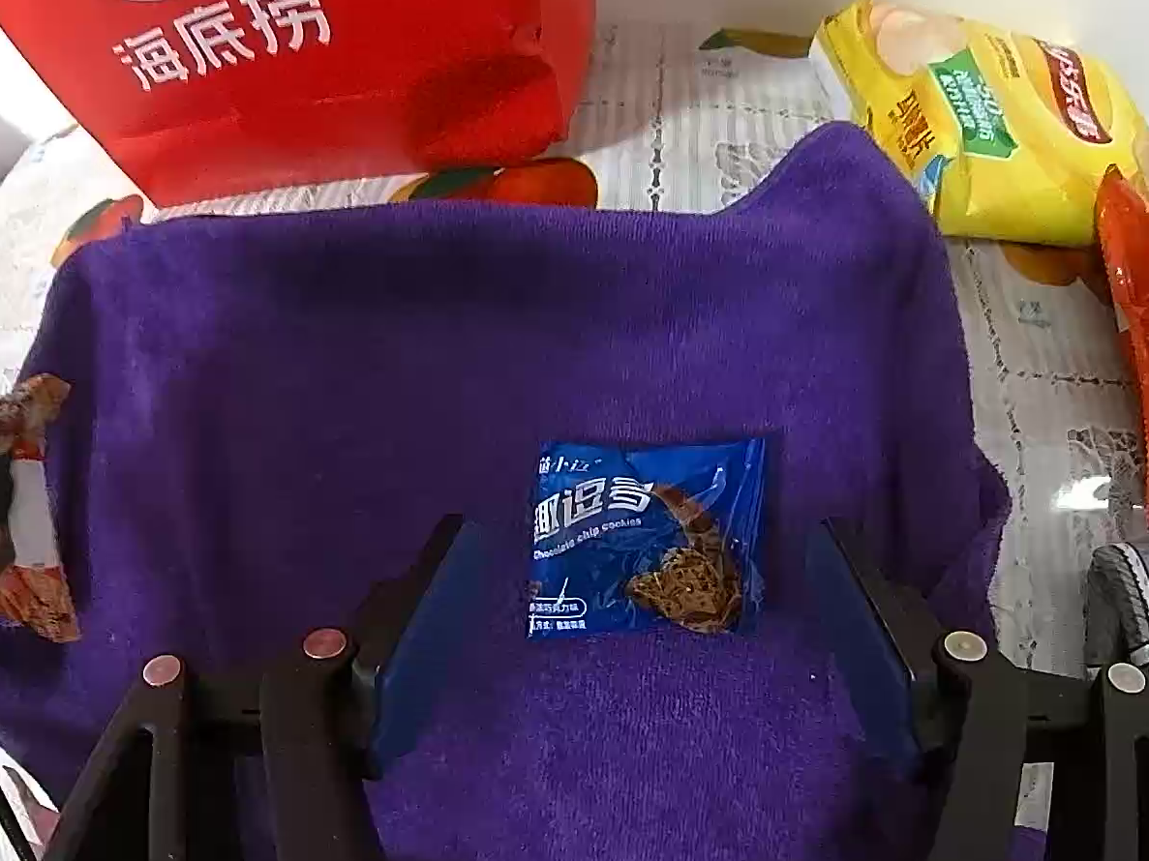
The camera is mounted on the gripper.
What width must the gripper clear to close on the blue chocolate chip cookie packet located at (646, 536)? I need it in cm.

5.6cm

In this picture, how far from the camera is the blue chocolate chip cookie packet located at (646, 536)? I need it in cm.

13.9cm

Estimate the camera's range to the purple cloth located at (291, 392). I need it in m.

0.167m

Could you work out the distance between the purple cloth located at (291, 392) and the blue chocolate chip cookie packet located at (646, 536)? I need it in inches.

4.8in

